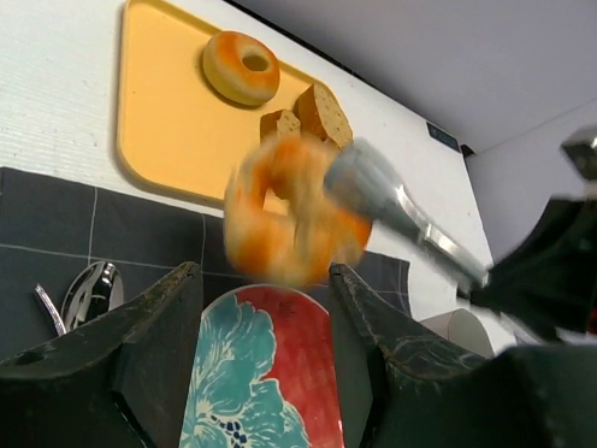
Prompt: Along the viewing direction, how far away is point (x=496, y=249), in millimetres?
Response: 905

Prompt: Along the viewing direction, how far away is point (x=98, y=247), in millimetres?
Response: 353

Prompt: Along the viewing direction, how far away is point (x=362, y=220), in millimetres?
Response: 335

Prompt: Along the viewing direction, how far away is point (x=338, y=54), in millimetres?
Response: 730

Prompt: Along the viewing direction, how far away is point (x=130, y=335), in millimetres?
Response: 87

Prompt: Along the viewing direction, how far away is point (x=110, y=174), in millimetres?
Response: 383

